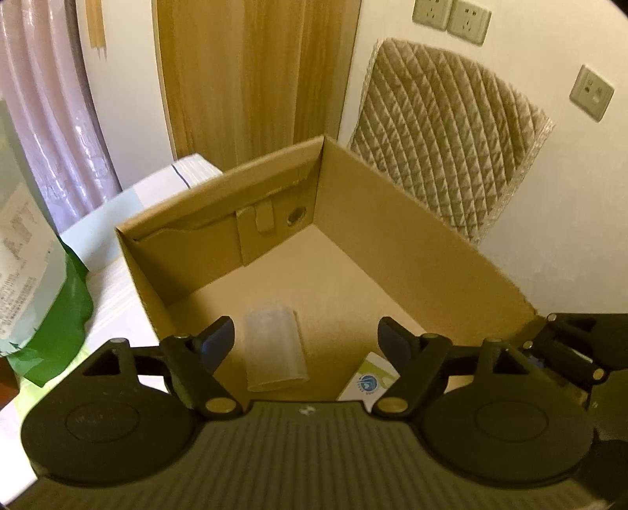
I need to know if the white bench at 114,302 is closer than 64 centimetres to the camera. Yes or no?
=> Yes
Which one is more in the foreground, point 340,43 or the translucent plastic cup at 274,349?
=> The translucent plastic cup at 274,349
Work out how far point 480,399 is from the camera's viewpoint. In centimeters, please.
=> 5.3 centimetres
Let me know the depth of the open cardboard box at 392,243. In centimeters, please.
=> 27.6 centimetres
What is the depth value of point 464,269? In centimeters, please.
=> 21.7 centimetres
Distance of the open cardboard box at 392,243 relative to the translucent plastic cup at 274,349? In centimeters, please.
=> 15.1 centimetres
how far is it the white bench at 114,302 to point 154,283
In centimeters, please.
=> 9.5 centimetres
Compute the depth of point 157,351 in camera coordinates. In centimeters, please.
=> 8.5 centimetres
